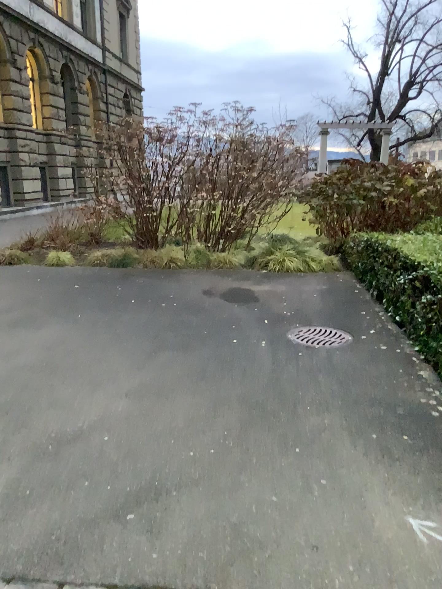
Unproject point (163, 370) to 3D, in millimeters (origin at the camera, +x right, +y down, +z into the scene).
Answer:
(-455, 662, 3930)

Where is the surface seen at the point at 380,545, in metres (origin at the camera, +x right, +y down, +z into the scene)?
(0.68, 1.09, 2.07)

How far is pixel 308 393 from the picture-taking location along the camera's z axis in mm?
3545

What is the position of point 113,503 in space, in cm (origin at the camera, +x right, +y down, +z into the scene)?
(-51, 102, 232)

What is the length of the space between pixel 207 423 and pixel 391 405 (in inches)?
50.4

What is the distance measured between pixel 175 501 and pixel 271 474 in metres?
0.54

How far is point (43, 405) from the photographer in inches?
130

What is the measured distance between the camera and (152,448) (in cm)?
281

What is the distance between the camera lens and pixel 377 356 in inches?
167

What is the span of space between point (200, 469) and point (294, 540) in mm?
678

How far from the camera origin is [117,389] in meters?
3.57

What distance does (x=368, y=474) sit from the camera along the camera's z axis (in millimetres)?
2568

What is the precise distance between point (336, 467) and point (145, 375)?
1727 millimetres

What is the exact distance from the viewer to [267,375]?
12.7ft

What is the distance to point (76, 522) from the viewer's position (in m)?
2.19

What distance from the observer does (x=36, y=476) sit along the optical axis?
8.28 ft

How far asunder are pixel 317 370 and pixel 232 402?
918mm
